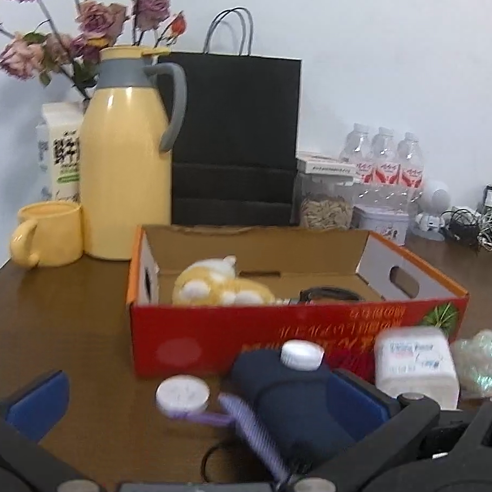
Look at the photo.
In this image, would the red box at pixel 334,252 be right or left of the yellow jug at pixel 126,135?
right
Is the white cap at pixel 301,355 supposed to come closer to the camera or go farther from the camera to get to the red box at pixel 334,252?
farther
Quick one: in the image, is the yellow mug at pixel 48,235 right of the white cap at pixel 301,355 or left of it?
left
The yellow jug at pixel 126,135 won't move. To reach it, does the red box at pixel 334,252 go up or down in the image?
up
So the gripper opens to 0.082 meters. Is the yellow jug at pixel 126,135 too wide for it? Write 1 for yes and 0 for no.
1
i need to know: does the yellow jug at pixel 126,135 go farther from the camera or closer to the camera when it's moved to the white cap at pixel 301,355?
closer
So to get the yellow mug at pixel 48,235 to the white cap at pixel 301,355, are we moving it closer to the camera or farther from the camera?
closer
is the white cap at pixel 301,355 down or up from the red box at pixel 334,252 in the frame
down
